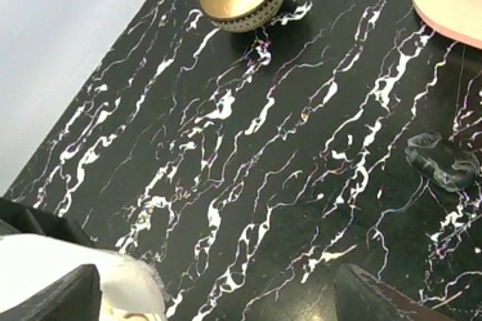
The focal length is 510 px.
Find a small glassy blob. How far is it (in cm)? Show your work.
Location: (440, 157)
Edge pixels: (407, 143), (474, 181)
Size in the image = √((474 − 407)² + (181 − 143)²) = 77 px
True size ≈ 6.8 cm
Depth = focal length × true size ÷ size in the image = 510 × 6.8 ÷ 77 = 45.0 cm
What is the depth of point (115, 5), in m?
0.750
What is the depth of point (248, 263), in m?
0.534
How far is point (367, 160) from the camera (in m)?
0.514
